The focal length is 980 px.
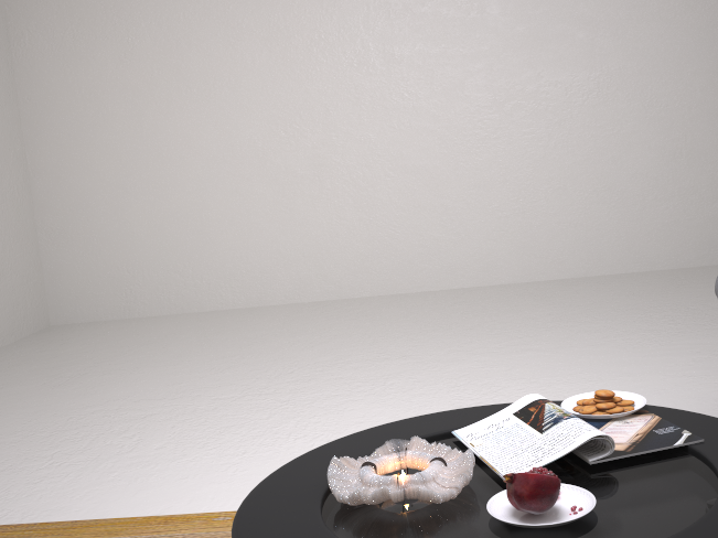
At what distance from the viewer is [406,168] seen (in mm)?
6368

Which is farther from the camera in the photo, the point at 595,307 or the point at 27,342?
the point at 27,342

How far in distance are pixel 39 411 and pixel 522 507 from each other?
342cm

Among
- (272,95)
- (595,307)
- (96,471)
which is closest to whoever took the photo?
(96,471)

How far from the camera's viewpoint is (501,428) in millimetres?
1879

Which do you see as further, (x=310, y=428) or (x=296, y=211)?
(x=296, y=211)

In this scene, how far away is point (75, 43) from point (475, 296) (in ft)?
10.5

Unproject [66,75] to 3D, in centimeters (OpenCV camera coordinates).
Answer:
(-199, -132, 664)

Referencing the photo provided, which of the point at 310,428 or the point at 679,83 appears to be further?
the point at 679,83

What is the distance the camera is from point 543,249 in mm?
6309

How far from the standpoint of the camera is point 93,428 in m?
4.06

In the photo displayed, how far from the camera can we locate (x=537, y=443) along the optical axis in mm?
1750

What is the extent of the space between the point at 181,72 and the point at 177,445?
349 cm

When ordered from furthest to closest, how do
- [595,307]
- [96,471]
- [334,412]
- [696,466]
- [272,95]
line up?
[272,95], [595,307], [334,412], [96,471], [696,466]

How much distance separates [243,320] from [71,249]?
1479 mm

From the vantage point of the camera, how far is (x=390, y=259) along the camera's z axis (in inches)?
255

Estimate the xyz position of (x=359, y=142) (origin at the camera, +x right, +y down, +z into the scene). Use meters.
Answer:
(0.00, -0.83, 6.39)

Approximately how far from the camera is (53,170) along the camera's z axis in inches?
266

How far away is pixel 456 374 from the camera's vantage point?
4.22 meters

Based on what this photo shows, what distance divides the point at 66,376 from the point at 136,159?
199 cm

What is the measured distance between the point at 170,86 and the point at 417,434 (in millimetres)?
5031

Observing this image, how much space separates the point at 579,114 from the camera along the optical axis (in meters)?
6.14

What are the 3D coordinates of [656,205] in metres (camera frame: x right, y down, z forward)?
(1.89, -0.40, 6.16)
